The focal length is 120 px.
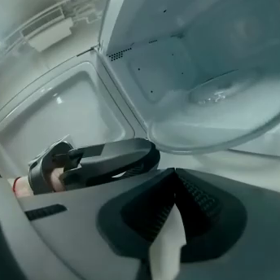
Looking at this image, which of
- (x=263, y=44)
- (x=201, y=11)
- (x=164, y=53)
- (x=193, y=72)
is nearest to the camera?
(x=263, y=44)

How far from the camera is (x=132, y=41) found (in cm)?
21.2

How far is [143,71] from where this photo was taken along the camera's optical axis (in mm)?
270

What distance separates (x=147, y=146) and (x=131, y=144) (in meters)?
0.018

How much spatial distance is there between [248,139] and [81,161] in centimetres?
16.6

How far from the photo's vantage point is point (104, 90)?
0.815ft

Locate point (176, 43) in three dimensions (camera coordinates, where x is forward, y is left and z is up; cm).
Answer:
(28.3, -9.7, 28.7)

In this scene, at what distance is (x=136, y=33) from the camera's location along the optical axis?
7.55 inches

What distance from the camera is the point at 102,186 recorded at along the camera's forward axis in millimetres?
92

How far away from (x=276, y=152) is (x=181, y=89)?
1.006ft

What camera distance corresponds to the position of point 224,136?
106 mm

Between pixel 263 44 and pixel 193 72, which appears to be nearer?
pixel 263 44

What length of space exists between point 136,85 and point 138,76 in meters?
0.027

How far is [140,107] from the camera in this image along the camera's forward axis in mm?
275

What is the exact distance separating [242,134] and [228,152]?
5.5cm

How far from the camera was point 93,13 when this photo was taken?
190.1cm

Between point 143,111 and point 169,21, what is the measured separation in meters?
0.233

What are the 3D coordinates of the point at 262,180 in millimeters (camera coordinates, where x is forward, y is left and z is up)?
(82, -112, -48)

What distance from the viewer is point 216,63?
27.1 centimetres

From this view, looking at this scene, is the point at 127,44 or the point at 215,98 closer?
the point at 215,98

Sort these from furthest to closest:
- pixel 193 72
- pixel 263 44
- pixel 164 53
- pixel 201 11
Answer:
pixel 193 72, pixel 164 53, pixel 201 11, pixel 263 44

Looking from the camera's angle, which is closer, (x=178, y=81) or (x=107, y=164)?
(x=107, y=164)

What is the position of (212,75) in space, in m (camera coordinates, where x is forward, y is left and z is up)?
(0.308, -0.225, 0.204)
